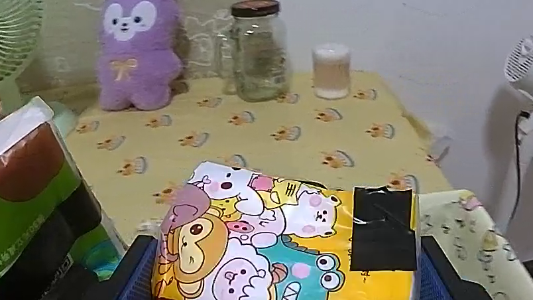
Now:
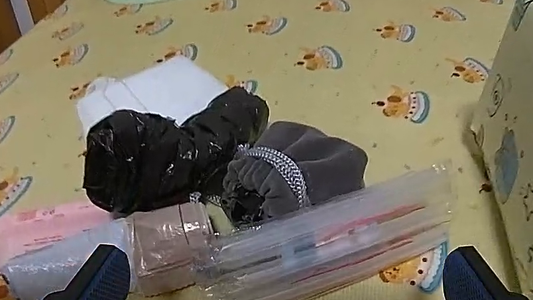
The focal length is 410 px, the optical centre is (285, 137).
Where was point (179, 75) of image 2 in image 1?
out of view
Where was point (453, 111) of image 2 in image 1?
hidden
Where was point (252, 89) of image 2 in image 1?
hidden
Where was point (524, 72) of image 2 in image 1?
hidden
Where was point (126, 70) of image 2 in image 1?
out of view
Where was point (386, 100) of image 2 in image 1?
hidden
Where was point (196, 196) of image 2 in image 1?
out of view
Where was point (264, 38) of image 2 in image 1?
hidden
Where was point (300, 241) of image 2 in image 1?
out of view
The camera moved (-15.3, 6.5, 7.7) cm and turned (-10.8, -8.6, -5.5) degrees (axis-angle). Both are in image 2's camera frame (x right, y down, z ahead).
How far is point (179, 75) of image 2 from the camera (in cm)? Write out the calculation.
Same point in image 1: out of view, so can't triangulate
Depth by eye: about 24.8 cm
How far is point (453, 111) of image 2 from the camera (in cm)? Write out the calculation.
Same point in image 1: hidden, so can't triangulate
Depth by eye: about 24.7 cm
